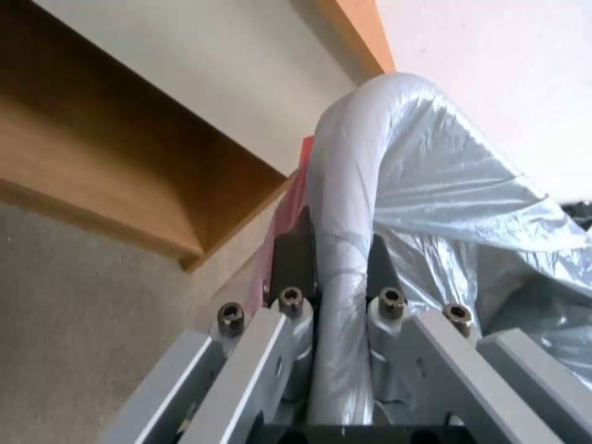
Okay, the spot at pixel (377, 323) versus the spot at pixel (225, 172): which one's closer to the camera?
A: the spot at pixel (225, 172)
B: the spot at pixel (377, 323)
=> B: the spot at pixel (377, 323)
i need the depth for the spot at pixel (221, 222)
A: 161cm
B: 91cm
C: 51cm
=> C: 51cm
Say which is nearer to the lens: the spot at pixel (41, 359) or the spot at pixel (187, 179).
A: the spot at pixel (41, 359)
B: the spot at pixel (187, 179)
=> A: the spot at pixel (41, 359)
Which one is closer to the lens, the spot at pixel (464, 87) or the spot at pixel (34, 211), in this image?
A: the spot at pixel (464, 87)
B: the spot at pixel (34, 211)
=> B: the spot at pixel (34, 211)
